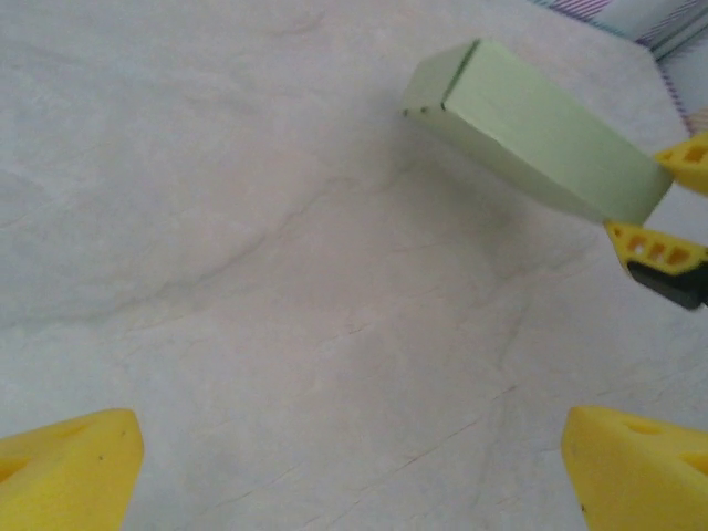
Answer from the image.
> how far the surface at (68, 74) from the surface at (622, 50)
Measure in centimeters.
67.9 cm
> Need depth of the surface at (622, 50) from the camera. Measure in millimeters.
601 mm
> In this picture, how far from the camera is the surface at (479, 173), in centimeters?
36.2 cm
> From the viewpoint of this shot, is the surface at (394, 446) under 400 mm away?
yes
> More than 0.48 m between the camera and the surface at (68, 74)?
no
